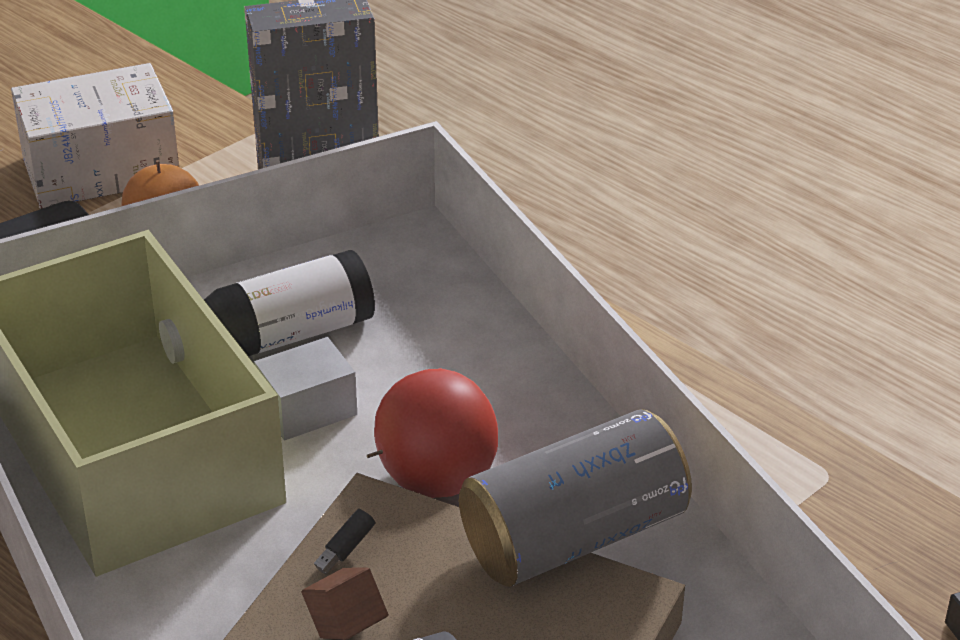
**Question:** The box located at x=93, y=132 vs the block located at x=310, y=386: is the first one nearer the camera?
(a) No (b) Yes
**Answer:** (a) No

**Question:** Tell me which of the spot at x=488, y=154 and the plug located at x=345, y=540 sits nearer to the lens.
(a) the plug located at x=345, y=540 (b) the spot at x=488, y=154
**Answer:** (a) the plug located at x=345, y=540

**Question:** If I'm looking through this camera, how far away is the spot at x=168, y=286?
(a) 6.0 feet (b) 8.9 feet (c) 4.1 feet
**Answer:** (c) 4.1 feet

